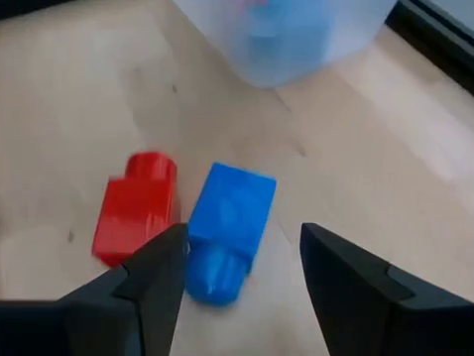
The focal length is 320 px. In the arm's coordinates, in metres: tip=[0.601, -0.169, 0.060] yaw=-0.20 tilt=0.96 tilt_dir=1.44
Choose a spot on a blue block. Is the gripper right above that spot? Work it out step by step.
Blue block: at (232, 223)
Going straight down, the gripper lands at: (246, 264)
Offset right in the picture ≈ -0.005 m
Offset up in the picture ≈ 0.016 m
Picture right, in the arm's axes = (cos(yaw), sin(yaw)) = (cos(-0.20), sin(-0.20)) = (0.980, -0.199)
Picture up, in the arm's axes = (-sin(yaw), cos(yaw)) = (0.199, 0.980)
Move = offset right · picture right + offset up · picture up = -0.005 · (0.980, -0.199) + 0.016 · (0.199, 0.980) = (-0.002, 0.017) m
New position = tip + move = (0.601, -0.169) + (-0.002, 0.017) = (0.599, -0.152) m
Distance to move = √((-0.002)² + 0.017²) = 0.017 m
Lined up (within 0.02 m)? 0.017 < 0.02, so yes
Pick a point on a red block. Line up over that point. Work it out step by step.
Red block: at (133, 207)
Going straight down, the gripper lands at: (246, 264)
Offset right in the picture ≈ -0.049 m
Offset up in the picture ≈ 0.025 m
Picture right, in the arm's axes = (cos(yaw), sin(yaw)) = (cos(-0.20), sin(-0.20)) = (0.980, -0.199)
Picture up, in the arm's axes = (-sin(yaw), cos(yaw)) = (0.199, 0.980)
Move = offset right · picture right + offset up · picture up = -0.049 · (0.980, -0.199) + 0.025 · (0.199, 0.980) = (-0.043, 0.034) m
New position = tip + move = (0.601, -0.169) + (-0.043, 0.034) = (0.558, -0.135) m
Distance to move = √((-0.043)² + 0.034²) = 0.055 m
Lined up before the move (within 0.02 m)? 0.055 ≥ 0.02, so no
